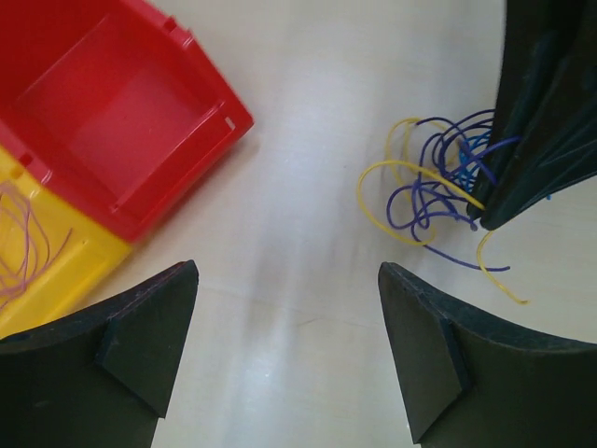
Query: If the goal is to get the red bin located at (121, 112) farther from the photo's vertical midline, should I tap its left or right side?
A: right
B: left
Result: A: right
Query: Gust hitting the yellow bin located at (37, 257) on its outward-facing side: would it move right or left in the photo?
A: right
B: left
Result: A: right
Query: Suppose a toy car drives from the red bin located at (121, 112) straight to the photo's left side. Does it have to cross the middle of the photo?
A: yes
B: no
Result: B: no
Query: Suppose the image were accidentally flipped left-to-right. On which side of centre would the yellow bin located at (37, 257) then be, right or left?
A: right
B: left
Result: A: right
